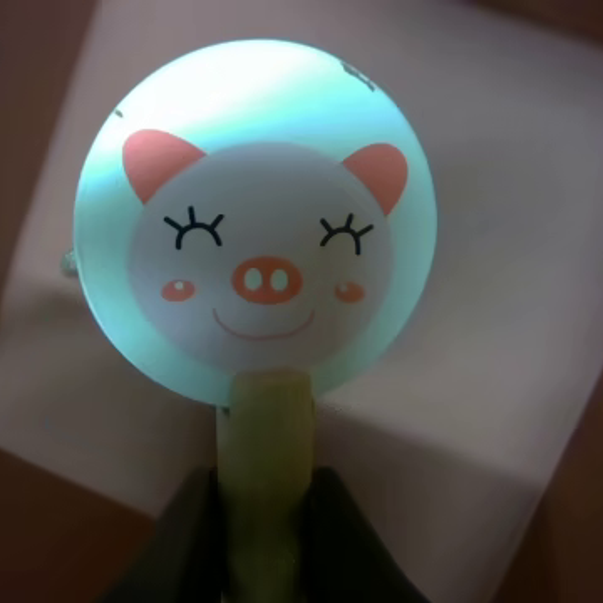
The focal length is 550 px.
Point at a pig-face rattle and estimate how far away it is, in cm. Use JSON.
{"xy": [260, 257], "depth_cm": 8.0}
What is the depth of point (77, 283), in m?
0.179
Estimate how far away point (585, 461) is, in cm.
15.4
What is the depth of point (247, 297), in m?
0.081
